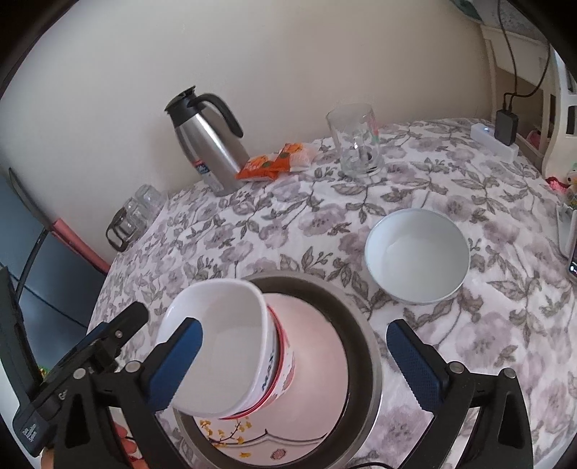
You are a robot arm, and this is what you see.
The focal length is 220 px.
From the camera, how far is the spot at 213,235?
a. 91.8 centimetres
b. 43.6 centimetres
Answer:
b. 43.6 centimetres
I want the one farther from the camera, the spot at 312,362 or the spot at 374,382.
a. the spot at 312,362
b. the spot at 374,382
Answer:
a. the spot at 312,362
quick q: the spot at 161,213 under 140 centimetres from the cam?
a. No
b. Yes
Answer:
b. Yes
Distance between the spot at 208,129 and the spot at 312,362 please
a. 47.2 centimetres
b. 74.9 centimetres
Answer:
a. 47.2 centimetres
Say the depth of the spot at 481,222.
a. 22.3 centimetres
b. 42.6 centimetres
Answer:
a. 22.3 centimetres
Along the viewing direction, how far away is the spot at 257,174?
a. 45.8 centimetres
b. 28.8 centimetres
c. 18.1 centimetres
Answer:
a. 45.8 centimetres
distance camera the spot at 208,129
a. 40.1 centimetres
b. 27.6 centimetres
c. 19.0 centimetres
Answer:
a. 40.1 centimetres
